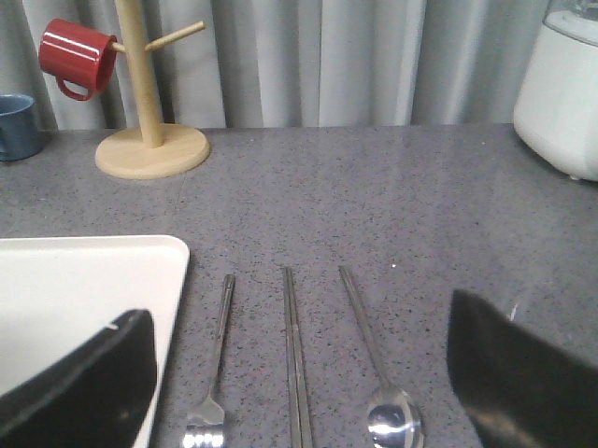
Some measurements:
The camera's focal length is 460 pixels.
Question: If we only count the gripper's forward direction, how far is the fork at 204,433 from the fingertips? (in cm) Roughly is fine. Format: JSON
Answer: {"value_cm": 14}

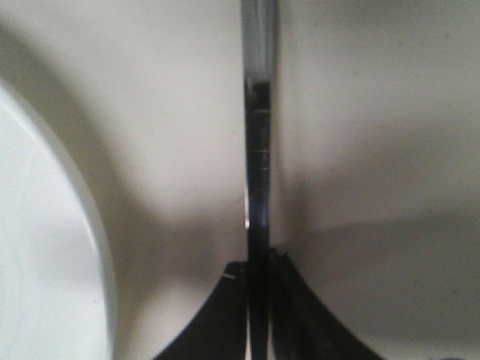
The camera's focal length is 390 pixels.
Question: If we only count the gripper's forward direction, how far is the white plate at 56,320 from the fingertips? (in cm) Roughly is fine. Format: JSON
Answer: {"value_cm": 1}

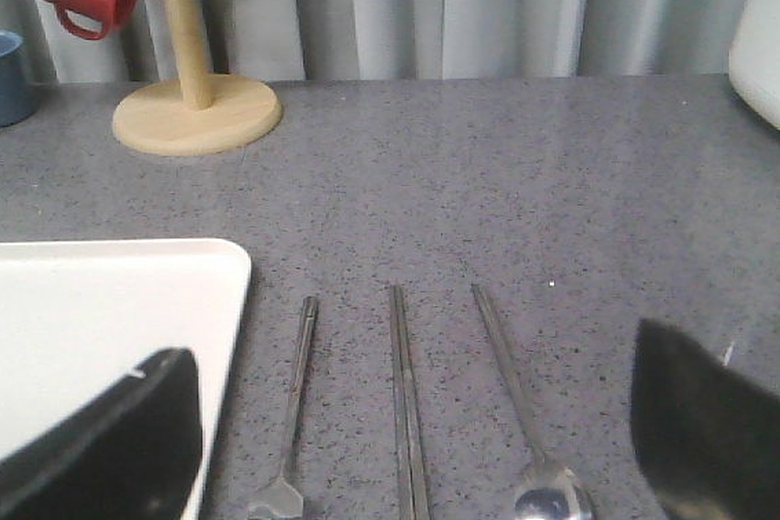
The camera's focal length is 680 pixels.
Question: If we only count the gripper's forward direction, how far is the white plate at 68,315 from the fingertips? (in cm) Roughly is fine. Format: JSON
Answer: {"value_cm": 27}

